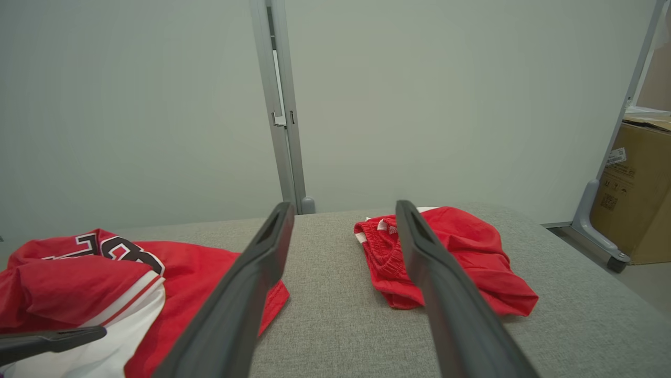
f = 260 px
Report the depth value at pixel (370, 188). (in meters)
About 0.686 m
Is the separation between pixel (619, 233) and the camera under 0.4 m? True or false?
False
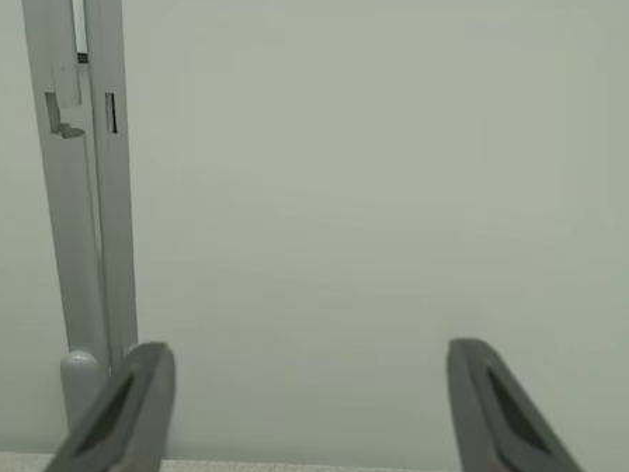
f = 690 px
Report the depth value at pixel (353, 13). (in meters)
About 0.417 m
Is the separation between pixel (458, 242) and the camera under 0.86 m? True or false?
True
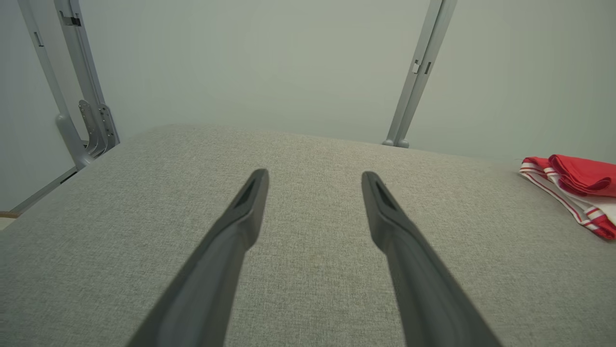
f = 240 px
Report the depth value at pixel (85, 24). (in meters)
About 0.598 m
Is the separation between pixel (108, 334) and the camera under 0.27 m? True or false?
True
